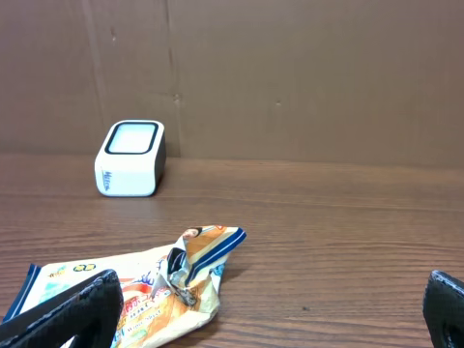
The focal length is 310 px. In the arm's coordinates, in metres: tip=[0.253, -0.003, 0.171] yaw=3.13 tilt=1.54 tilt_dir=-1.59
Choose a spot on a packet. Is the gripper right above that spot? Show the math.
Packet: pixel (169, 275)
Where the gripper would land: below the image
Gap right in the image ≈ -0.085 m
Gap up in the image ≈ 0.135 m
Image right, in the arm's axes = (cos(yaw), sin(yaw)) = (cos(3.13), sin(3.13)) = (-1.000, 0.012)
Image up, in the arm's axes = (-sin(yaw), cos(yaw)) = (-0.012, -1.000)
Move = gap right × image right + gap up × image up = -0.085 × (-1.000, 0.012) + 0.135 × (-0.012, -1.000) = (0.083, -0.136) m
New position = tip + move = (0.253, -0.003) + (0.083, -0.136) = (0.336, -0.139) m
Length of the move = √(0.083² + (-0.136)²) = 0.159 m
Lined up (within 0.02 m)? 0.159 ≥ 0.02, so no
